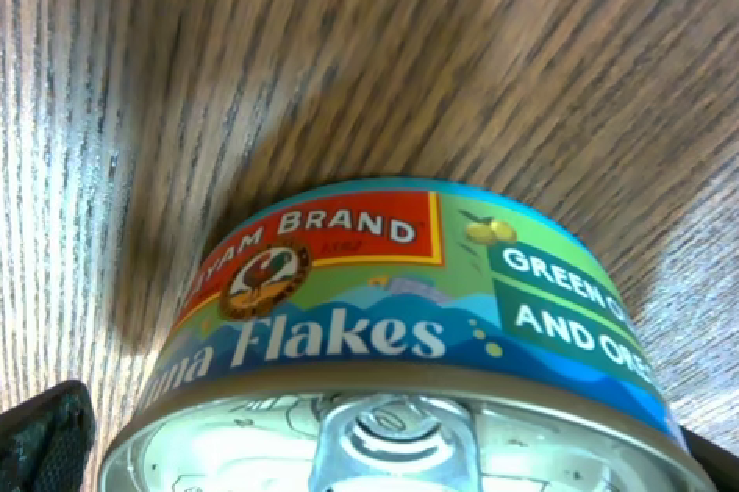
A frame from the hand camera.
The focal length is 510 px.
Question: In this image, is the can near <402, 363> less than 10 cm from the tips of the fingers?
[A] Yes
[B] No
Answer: [A]

